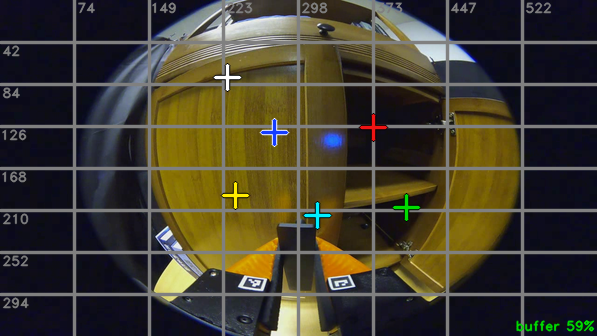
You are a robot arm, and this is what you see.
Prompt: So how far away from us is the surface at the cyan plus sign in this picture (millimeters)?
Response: 139

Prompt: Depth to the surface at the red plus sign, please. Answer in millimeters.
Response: 428

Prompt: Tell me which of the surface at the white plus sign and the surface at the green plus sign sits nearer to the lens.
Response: surface at the white plus sign

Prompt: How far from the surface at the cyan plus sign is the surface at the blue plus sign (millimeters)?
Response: 96

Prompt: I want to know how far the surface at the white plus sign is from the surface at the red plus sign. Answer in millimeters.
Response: 457

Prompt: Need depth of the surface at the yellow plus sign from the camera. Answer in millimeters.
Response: 137

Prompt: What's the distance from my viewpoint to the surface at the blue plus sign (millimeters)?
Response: 122

